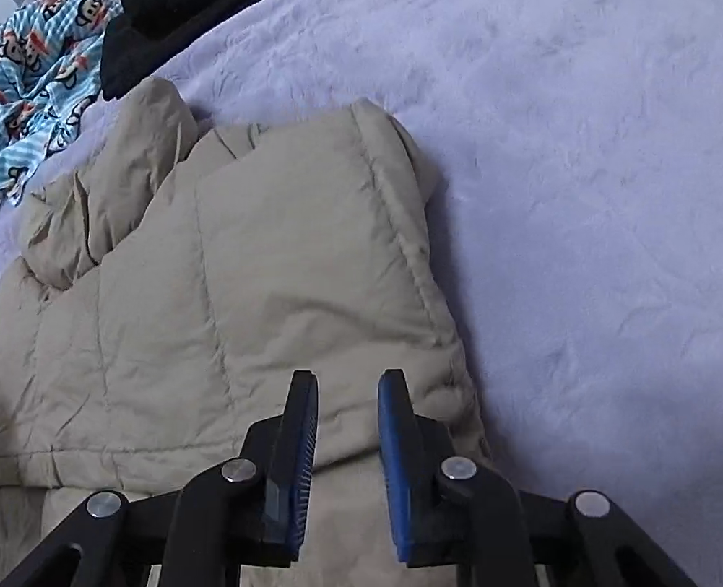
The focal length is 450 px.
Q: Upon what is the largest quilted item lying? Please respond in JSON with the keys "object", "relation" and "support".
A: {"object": "beige quilted fabric item", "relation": "on", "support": "lilac soft cover"}
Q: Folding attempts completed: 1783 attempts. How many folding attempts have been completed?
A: A total of 1783 folding attempts have been completed.
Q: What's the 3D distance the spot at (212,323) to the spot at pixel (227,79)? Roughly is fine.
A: About 25 cm.
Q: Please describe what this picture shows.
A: An open black gripper with blue inner pads is positioned above a beige quilted fabric item lying on a soft lilac surface, with a black item and a blue patterned cloth at the upper left.
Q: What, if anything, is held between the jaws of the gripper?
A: Nothing; the jaws are open.
